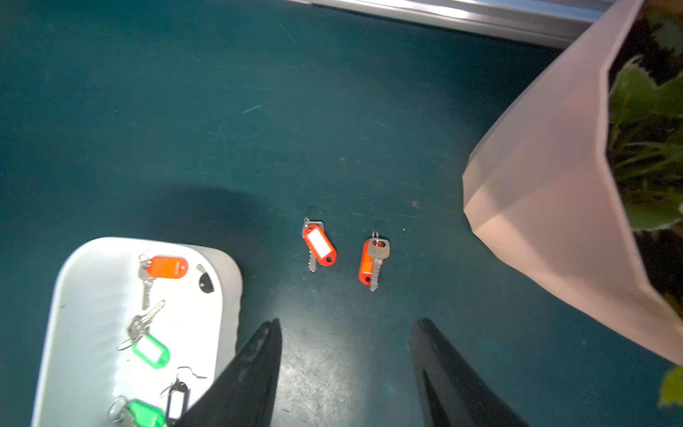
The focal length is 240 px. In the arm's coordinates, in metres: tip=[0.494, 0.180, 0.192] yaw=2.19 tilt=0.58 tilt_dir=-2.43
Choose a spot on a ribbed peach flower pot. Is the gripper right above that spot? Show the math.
Ribbed peach flower pot: at (554, 192)
Spot straight below the gripper: (354, 275)
Offset right in the image ≈ 0.102 m
Offset up in the image ≈ 0.061 m
Image right, in the arm's axes = (cos(yaw), sin(yaw)) = (cos(2.19), sin(2.19)) = (-0.580, 0.814)
Image up, in the arm's axes = (-sin(yaw), cos(yaw)) = (-0.814, -0.580)
Move = offset right × image right + offset up × image up = 0.102 × (-0.580, 0.814) + 0.061 × (-0.814, -0.580) = (-0.109, 0.048) m
Target = tip + move = (0.494, 0.180) + (-0.109, 0.048) = (0.385, 0.228) m
Length of the move = √((-0.109)² + 0.048²) = 0.119 m
Lined up (within 0.02 m)? 0.119 ≥ 0.02, so no
